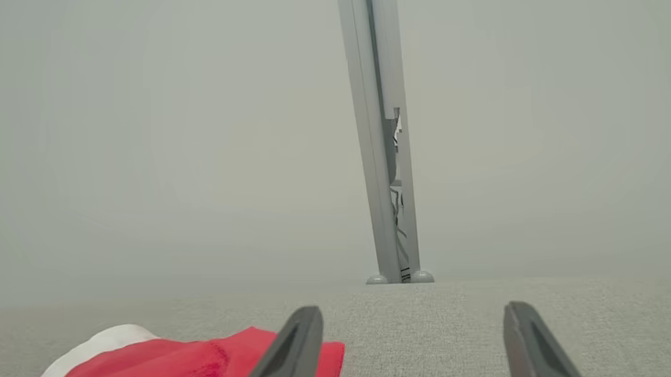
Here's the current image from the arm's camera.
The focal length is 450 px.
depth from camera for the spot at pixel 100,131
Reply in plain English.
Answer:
Around 78.2 cm.
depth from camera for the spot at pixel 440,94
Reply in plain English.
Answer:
Around 64.8 cm.
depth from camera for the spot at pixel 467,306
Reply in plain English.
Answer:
Around 36.5 cm.
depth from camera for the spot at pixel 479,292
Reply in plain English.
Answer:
Around 38.8 cm.
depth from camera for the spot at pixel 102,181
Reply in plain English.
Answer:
Around 80.6 cm.
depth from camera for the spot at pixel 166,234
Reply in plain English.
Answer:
Around 81.0 cm.
